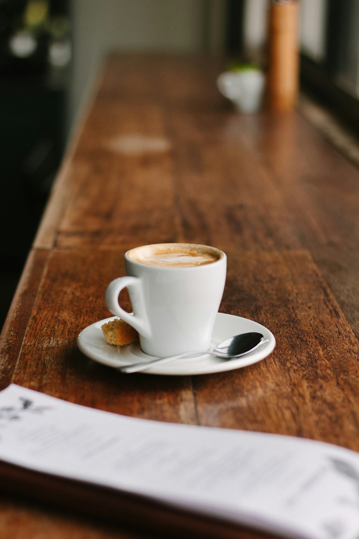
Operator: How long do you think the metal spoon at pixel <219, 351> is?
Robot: 0.111 m
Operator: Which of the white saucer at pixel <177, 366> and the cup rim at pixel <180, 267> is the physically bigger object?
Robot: the white saucer
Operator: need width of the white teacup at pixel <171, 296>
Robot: 0.088 m
